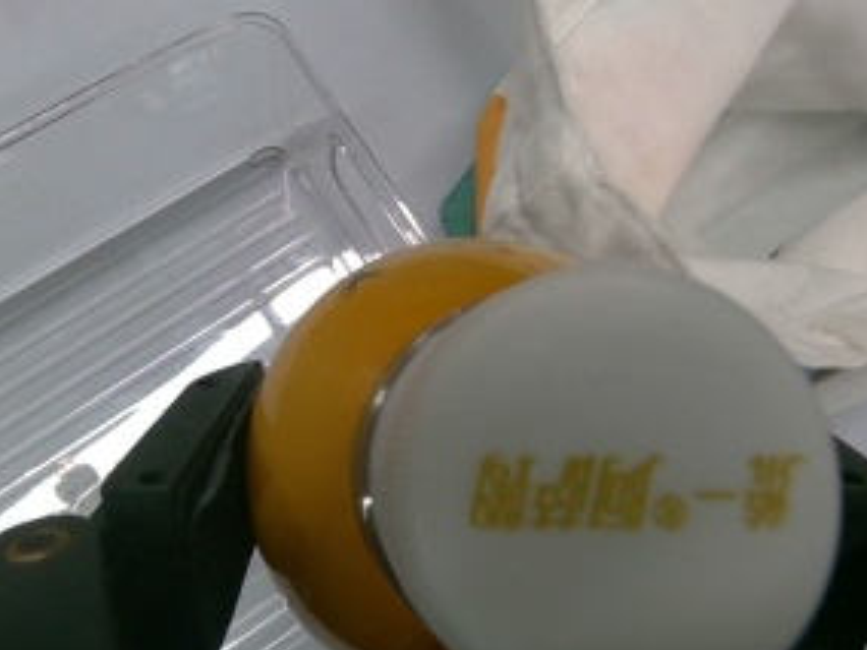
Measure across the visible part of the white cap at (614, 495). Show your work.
Actual size ≈ 3.5 cm
Edge pixels: (410, 598), (811, 397)
Size in pixels = √((811 − 410)² + (598 − 397)²) = 449 px
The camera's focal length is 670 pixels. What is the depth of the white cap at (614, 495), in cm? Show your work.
Distance from the camera = focal length × actual size ÷ size in pixels = 670 × 3.5 ÷ 449 = 5.2 cm
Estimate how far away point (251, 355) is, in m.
0.241
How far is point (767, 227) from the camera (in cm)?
27.5
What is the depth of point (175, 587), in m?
0.070
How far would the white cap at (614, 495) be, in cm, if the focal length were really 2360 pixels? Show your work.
Distance from the camera = focal length × actual size ÷ size in pixels = 2360 × 3.5 ÷ 449 = 18.4 cm
